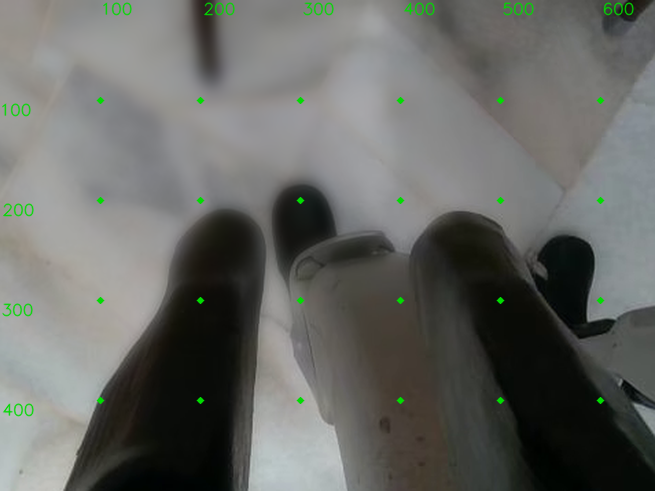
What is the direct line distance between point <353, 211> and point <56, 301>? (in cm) 36.2
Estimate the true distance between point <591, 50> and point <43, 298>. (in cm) 70.4
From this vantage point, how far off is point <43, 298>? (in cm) 63.7
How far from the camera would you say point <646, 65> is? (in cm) 67.1
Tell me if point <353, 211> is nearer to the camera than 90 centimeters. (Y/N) Y
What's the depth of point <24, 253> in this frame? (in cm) 62.6
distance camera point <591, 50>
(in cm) 66.1
